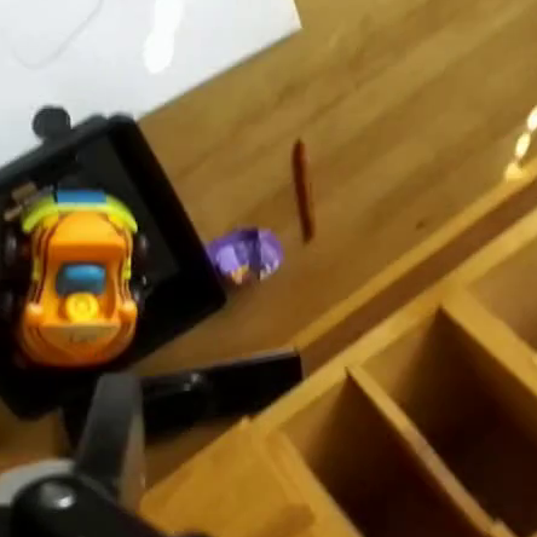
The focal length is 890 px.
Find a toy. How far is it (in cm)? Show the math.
Location: (75, 238)
Endpoints: (72, 190), (72, 367)
Apparent span = 367 - 190 = 177 px
Actual span ~ 11.6 cm
Depth = focal length * actual span / apparent span = 890 * 11.6 / 177 = 58.3 cm
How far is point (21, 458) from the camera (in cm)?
69.3
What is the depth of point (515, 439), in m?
0.58
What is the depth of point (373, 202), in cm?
70.3
